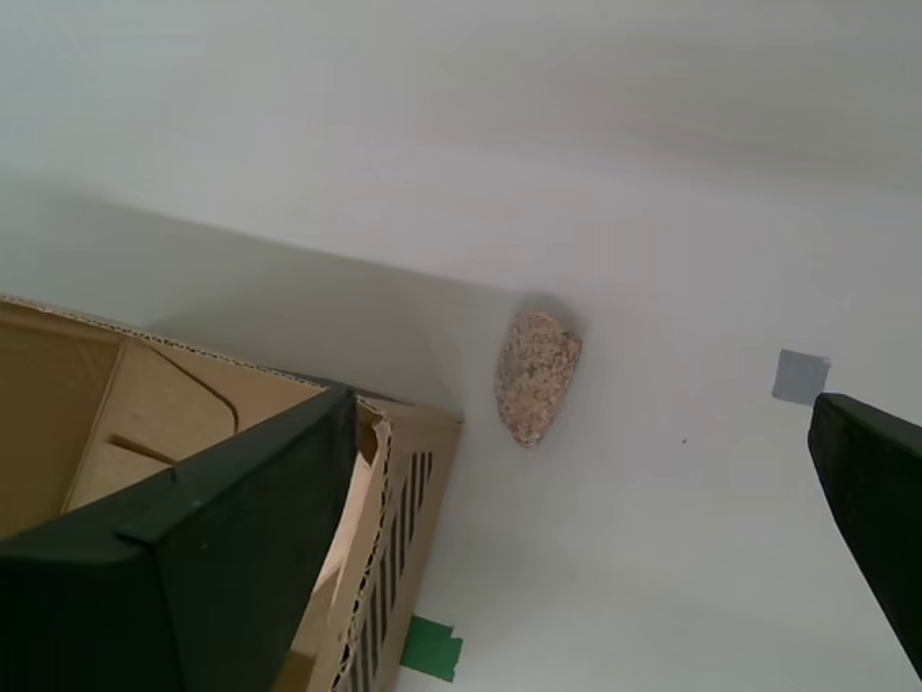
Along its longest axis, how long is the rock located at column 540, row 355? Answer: 6.5 centimetres
